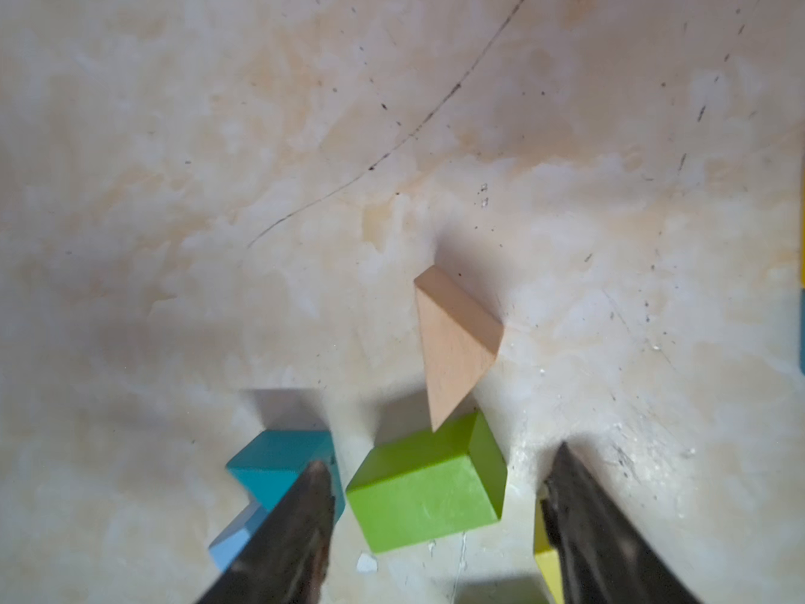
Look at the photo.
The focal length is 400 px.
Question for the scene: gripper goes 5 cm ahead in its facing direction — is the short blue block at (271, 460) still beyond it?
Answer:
yes
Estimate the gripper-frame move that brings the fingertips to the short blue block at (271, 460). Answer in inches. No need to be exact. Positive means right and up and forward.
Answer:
[-3, -3, 3]
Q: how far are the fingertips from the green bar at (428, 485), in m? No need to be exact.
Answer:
0.07
